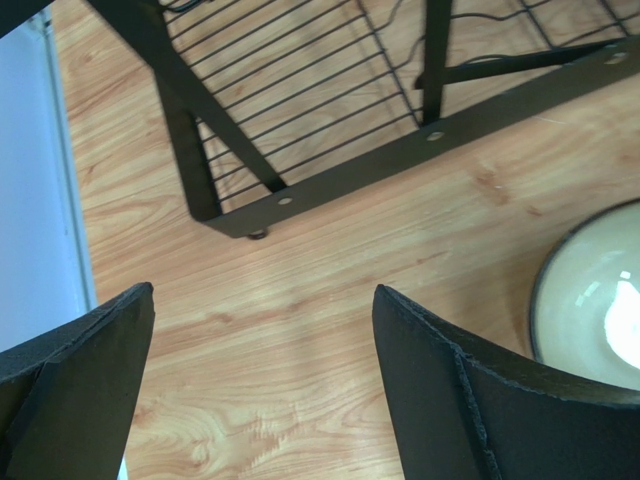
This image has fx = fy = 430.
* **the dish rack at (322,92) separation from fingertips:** 24.2 cm
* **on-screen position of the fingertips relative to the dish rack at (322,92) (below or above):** below
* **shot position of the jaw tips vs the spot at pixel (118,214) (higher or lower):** lower
